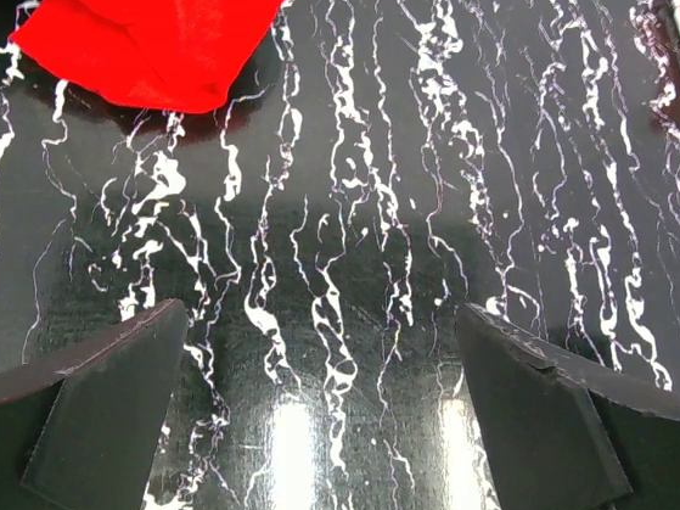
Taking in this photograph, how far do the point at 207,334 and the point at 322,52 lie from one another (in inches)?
11.83

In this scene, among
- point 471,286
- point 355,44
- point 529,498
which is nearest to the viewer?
point 529,498

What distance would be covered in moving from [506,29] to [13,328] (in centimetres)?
59.0

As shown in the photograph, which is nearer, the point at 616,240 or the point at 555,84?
the point at 616,240

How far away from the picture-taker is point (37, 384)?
8.0 cm

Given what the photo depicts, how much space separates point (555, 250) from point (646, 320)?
12.2 cm

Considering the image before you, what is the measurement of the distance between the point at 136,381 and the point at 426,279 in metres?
0.343

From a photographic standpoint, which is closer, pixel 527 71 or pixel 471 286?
pixel 471 286

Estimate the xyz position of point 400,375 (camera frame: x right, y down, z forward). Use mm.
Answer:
(50, 100, 393)

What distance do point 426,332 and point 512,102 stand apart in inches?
11.54

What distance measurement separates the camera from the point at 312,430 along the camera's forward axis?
0.358 metres

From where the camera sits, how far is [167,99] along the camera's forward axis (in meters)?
0.385

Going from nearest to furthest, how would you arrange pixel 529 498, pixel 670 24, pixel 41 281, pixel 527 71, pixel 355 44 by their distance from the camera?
pixel 529 498 → pixel 41 281 → pixel 355 44 → pixel 527 71 → pixel 670 24

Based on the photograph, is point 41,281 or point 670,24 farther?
point 670,24

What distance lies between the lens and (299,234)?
406 millimetres

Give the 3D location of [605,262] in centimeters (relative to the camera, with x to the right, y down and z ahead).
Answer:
(27.8, 0.8, 50.2)

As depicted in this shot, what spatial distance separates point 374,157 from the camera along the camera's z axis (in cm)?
45.4

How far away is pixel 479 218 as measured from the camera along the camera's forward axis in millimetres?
469

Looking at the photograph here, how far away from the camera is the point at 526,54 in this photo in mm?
569

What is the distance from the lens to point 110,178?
371 mm

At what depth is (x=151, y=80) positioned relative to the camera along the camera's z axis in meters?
0.376

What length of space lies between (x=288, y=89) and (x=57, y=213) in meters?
0.230

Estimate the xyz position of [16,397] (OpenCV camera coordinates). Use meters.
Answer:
(-0.051, 0.022, 0.072)
